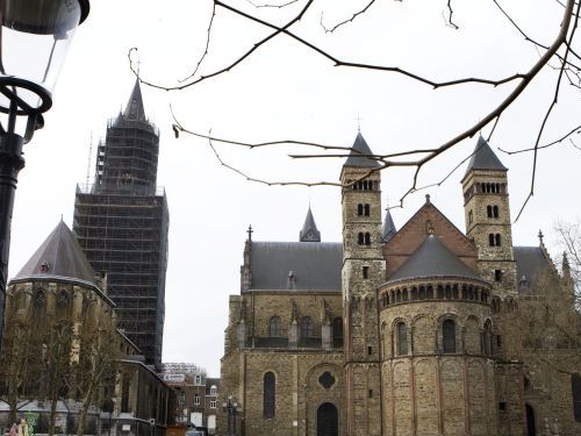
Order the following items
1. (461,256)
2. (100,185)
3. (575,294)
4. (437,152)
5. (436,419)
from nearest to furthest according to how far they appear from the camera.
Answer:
1. (437,152)
2. (575,294)
3. (436,419)
4. (461,256)
5. (100,185)

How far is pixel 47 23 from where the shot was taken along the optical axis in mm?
3482

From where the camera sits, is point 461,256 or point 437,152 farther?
point 461,256

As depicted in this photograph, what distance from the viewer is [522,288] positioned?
5252 cm

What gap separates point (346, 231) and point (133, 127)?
33.5m

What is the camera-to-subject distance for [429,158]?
254 cm

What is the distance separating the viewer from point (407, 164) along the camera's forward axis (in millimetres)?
2524

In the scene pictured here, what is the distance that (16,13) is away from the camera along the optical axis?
134 inches

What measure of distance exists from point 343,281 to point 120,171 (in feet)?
101

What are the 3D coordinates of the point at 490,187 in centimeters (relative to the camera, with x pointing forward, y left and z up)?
(4717, -1332, 201)

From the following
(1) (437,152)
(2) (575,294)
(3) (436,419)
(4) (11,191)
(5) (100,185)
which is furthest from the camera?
(5) (100,185)

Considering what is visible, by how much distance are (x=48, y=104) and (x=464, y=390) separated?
38541 millimetres

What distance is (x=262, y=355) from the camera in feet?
158

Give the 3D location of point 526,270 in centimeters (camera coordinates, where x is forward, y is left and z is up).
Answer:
(5506, -1834, -406)

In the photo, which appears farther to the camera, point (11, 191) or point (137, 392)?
point (137, 392)

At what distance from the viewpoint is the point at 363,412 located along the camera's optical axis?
140 feet

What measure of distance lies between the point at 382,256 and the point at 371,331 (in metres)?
4.92

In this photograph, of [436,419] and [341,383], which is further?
[341,383]

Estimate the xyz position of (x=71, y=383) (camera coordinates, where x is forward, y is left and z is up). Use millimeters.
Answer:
(35767, 11108, -8368)

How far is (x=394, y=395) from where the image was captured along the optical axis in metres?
40.9

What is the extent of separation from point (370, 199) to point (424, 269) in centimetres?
661

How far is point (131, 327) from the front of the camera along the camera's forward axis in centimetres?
6661

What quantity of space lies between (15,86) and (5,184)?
61 centimetres
